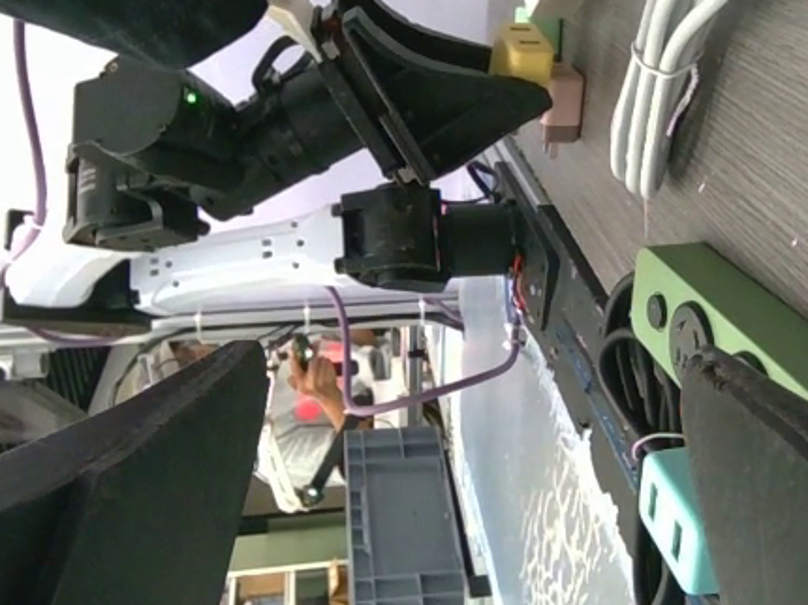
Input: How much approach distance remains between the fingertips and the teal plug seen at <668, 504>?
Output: Around 1.3 cm.
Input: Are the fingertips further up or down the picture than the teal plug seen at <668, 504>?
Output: Up.
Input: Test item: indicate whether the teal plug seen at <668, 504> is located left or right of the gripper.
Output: Right.
